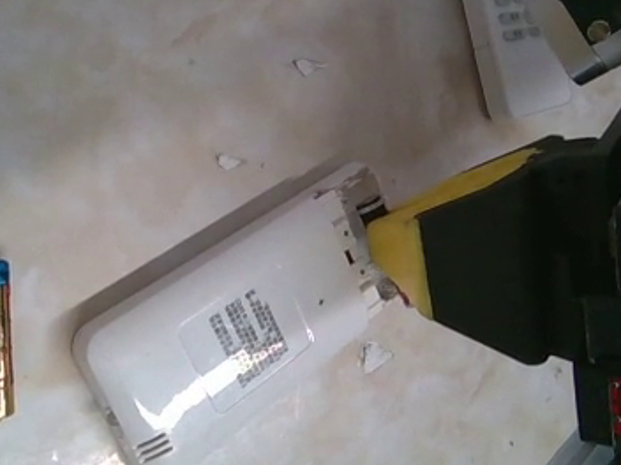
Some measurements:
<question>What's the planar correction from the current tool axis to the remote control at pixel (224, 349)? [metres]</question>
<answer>It's 0.017 m to the left and 0.070 m down.</answer>
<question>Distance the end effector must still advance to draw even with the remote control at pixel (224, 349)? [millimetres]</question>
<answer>Close to 100 mm.</answer>
